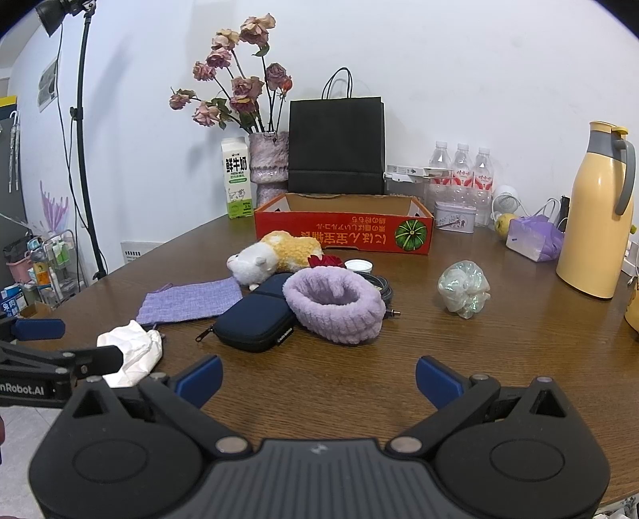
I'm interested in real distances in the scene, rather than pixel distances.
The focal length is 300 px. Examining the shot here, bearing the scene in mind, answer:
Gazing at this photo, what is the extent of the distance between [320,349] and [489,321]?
0.687 feet

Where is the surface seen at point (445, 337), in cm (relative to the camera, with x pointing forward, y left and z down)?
(29.6, -13.4, 5.3)

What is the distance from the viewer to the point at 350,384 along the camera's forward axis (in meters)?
0.24

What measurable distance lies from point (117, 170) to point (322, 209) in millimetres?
1057

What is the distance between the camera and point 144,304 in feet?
1.16

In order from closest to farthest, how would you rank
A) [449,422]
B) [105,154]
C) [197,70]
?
[449,422]
[197,70]
[105,154]

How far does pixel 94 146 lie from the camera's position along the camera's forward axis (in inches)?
40.87

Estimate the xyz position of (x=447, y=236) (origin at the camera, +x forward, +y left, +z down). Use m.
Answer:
(0.624, -0.288, -0.116)

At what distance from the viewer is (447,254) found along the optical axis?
0.52 metres

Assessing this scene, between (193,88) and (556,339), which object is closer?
(556,339)

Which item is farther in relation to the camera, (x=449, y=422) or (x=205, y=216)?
(x=205, y=216)

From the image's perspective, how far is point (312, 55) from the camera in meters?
0.68

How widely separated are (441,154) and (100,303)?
0.84 metres

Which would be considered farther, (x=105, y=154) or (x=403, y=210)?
(x=105, y=154)

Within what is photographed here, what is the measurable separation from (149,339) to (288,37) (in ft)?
3.00

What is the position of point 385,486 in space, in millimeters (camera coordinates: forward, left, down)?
(44, -12, 36)

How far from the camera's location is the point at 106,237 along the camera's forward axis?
126.2 centimetres

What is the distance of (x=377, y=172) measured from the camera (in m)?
0.69

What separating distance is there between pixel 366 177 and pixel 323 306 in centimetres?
54.1

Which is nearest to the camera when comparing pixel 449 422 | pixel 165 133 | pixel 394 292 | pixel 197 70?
pixel 449 422

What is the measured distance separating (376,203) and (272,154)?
12.24 inches

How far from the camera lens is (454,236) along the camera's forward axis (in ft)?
2.07

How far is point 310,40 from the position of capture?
0.66 metres
